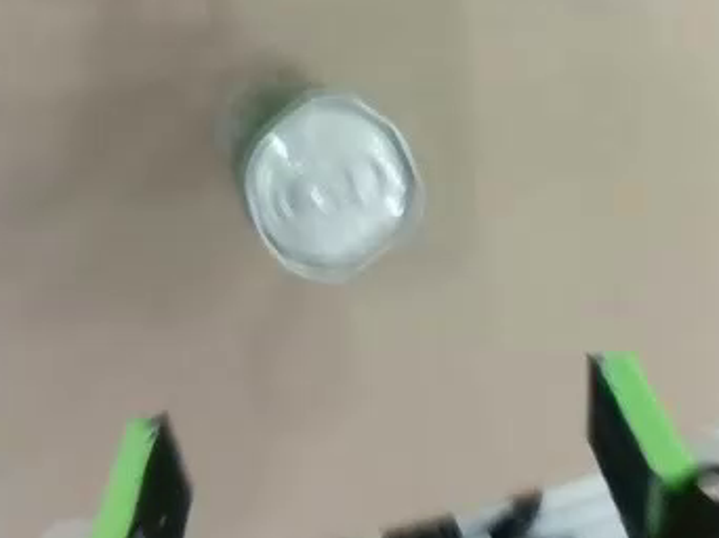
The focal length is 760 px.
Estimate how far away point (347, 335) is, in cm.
37.5
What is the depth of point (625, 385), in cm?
12.3
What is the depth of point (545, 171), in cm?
38.3
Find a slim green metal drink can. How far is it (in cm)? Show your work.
Location: (331, 183)
Endpoints: (251, 218), (399, 129)
Size in pixels = sqrt((399 - 251)^2 + (218 - 129)^2) = 173 px
Actual size ≈ 5.0 cm
Distance from the camera = focal length * actual size / size in pixels = 760 * 5.0 / 173 = 22.0 cm
